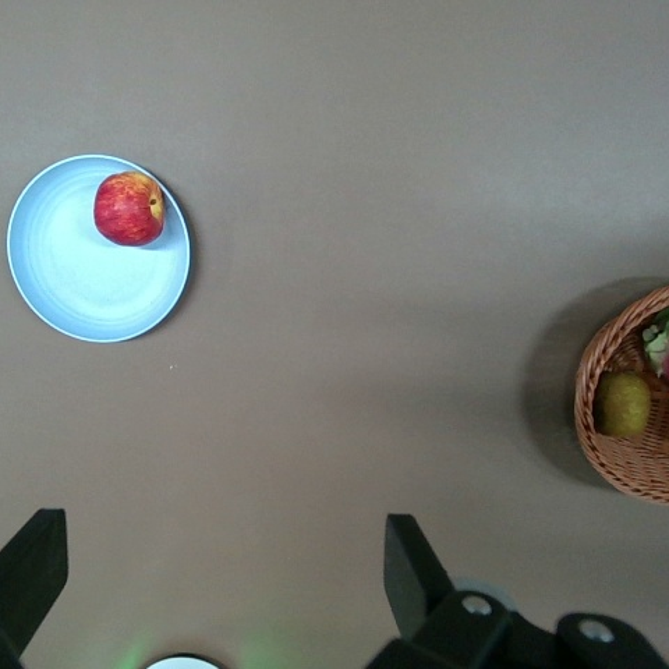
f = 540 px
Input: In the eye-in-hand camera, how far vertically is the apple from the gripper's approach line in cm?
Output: up: 16.9
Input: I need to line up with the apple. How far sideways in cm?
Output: left: 11.8
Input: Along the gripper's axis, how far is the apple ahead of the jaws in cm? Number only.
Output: 36.7
